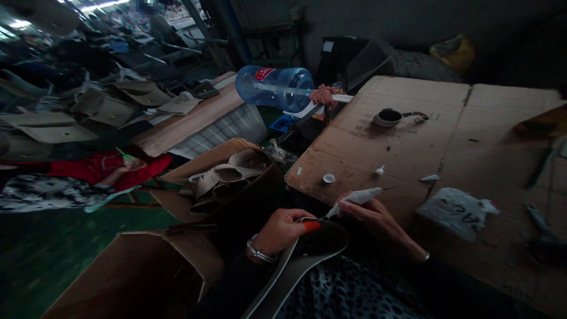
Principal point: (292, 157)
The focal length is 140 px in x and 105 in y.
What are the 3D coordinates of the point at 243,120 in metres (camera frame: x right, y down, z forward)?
(-0.375, -0.380, 1.063)

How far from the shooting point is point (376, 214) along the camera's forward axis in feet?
0.779

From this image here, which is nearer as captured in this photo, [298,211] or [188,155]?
[298,211]

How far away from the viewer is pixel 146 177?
0.817 metres

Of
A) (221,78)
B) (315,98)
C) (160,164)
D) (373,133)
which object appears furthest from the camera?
(221,78)

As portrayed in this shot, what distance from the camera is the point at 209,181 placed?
2.957 feet

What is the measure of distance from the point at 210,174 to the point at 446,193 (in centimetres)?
108.3

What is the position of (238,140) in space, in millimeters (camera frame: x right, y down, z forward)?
(-383, -160, 995)

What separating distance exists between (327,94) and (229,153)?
0.861m

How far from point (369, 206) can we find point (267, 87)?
72.6 cm

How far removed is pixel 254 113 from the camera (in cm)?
110.8

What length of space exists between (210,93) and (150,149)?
0.654 meters

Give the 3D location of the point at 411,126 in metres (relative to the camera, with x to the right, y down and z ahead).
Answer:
(0.373, -0.129, 0.430)

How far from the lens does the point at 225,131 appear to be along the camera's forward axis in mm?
1013

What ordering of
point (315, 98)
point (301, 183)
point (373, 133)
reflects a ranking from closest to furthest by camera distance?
point (301, 183)
point (373, 133)
point (315, 98)

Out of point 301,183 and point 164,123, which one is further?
point 164,123

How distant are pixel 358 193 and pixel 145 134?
4.014 feet

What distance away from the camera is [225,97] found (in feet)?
3.160

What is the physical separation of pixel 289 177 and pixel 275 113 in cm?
147.5

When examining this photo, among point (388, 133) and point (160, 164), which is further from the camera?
point (160, 164)

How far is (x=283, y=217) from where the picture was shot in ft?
0.869

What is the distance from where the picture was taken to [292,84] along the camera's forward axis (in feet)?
1.970

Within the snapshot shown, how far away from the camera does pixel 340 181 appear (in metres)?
0.382
